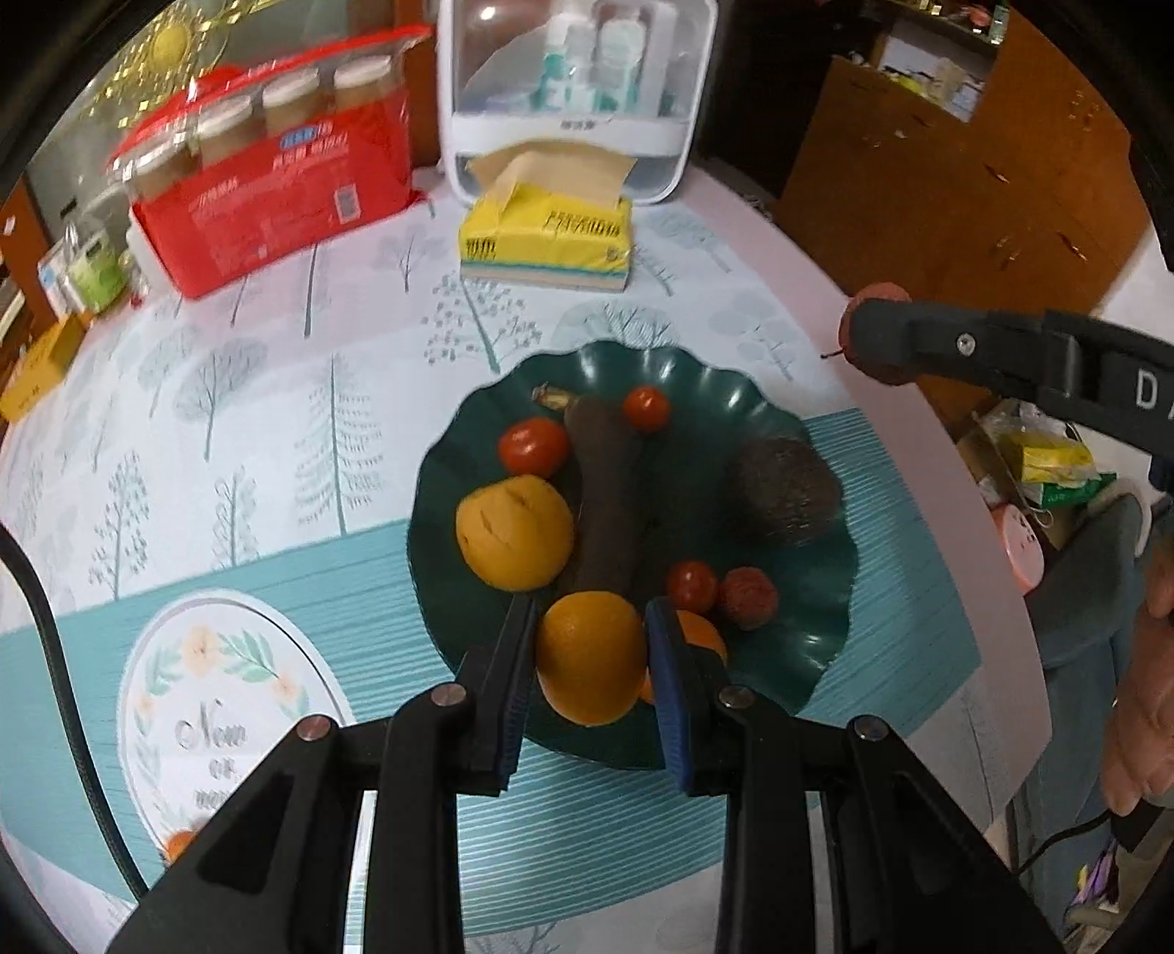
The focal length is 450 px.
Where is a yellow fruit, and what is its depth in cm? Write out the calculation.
Pixel: (513, 539)
Edges: (462, 555), (572, 515)
Size in the image = sqrt((572 - 462)**2 + (555 - 515)**2) = 117 px
Real size ~ 5.1 cm
Distance from the camera = focal length * real size / size in the image = 450 * 5.1 / 117 = 19.6 cm
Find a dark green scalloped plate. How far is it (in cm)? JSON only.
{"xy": [815, 646], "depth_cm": 20.0}
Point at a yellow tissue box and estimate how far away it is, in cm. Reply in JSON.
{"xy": [547, 239], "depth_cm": 29.7}
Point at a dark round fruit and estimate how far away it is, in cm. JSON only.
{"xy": [785, 492], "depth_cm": 20.3}
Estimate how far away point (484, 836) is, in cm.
16.4
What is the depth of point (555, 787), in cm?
18.0
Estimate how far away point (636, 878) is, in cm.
16.0
